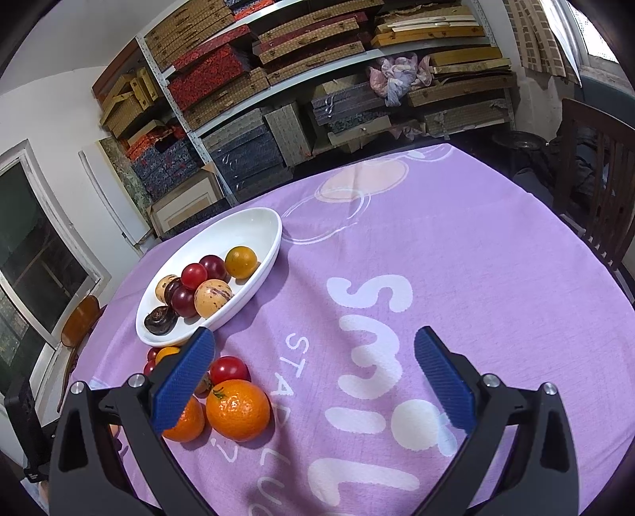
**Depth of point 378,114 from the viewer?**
roughly 109.2 cm

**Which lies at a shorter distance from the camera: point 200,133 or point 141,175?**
point 200,133

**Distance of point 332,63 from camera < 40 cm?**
no

